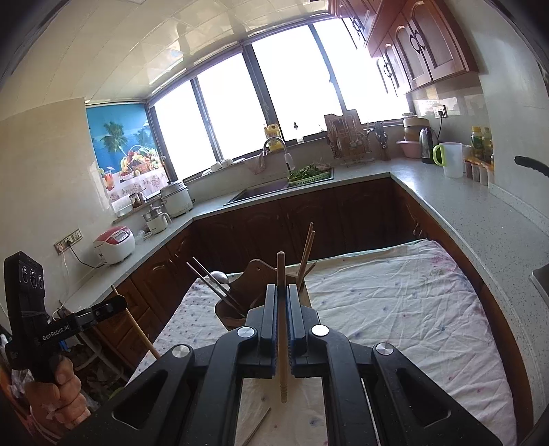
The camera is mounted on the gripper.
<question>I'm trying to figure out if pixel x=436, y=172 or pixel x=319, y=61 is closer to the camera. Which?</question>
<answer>pixel x=436, y=172</answer>
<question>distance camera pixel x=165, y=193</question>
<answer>about 5.7 feet</answer>
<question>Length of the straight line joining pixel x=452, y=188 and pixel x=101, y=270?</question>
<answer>about 6.7 feet</answer>
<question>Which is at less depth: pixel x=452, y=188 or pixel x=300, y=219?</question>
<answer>pixel x=452, y=188</answer>
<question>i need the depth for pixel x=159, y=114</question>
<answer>about 6.3 feet</answer>
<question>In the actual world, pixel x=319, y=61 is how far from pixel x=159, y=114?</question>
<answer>about 6.2 feet</answer>
